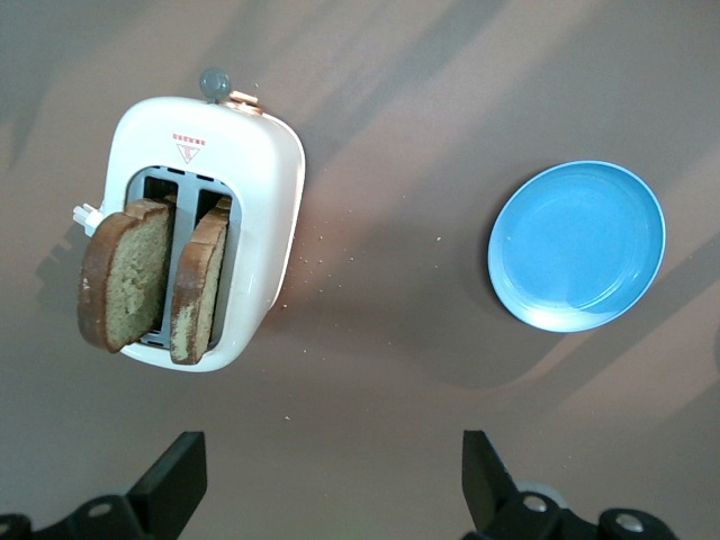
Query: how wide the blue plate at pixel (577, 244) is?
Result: The blue plate at pixel (577, 244): about 198 mm.
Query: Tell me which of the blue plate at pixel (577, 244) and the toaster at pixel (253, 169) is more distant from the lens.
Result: My answer is the blue plate.
